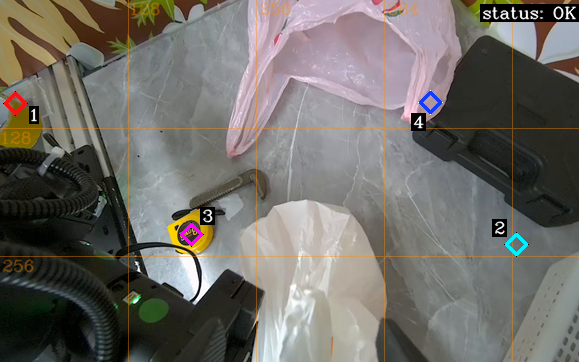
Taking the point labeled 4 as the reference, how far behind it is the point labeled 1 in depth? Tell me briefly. 0.171 m more distance.
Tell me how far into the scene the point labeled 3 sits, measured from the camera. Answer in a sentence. Its depth is about 0.389 m.
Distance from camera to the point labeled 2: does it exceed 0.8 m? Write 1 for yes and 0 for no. 0
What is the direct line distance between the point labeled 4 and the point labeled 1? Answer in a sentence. I get 0.649 m.
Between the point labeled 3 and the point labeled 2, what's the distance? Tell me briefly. roughly 0.477 m
